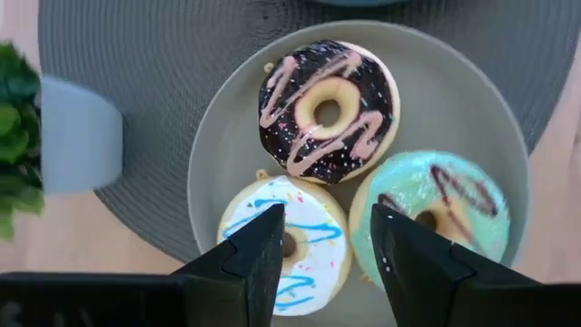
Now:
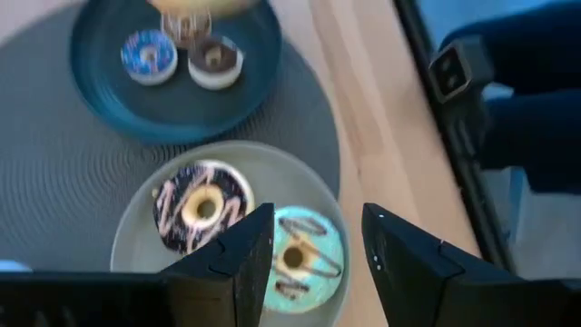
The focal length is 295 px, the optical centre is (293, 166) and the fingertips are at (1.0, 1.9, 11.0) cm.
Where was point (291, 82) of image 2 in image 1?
out of view
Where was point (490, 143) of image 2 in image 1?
out of view
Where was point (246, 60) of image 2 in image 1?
out of view
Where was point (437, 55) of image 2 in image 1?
out of view
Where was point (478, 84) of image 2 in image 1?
out of view
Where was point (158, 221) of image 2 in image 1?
[263, 106]
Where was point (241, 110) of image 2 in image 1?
out of view
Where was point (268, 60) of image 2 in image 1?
out of view
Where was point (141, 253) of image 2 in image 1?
[231, 137]
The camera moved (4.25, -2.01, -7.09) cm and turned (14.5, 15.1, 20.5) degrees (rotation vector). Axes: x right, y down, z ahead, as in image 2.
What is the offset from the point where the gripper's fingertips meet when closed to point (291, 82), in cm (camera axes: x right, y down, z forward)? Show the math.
Same point in image 1: out of view, so can't triangulate
Depth by eye: about 29.0 cm
Right of the camera = (x - centre x) * depth / focal length = (291 - 293) * 29.0 / 295 = -0.2 cm
Down from the camera = (y - centre y) * depth / focal length = (82 - 166) * 29.0 / 295 = -8.3 cm
Offset = (right, down, depth) - fingertips = (-0.2, -8.3, 29.0) - (1.0, 1.9, 11.0) = (-1.2, -10.2, 18.0) cm
Between the fingers? no
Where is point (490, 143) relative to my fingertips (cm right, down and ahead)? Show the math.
Same point in image 1: out of view, so can't triangulate
Depth by eye: about 28.1 cm
Right of the camera: about 19.0 cm
Down from the camera: about -2.2 cm
Offset = (right, down, depth) - fingertips = (19.0, -2.2, 28.1) - (1.0, 1.9, 11.0) = (18.0, -4.1, 17.1) cm
Between the fingers? no
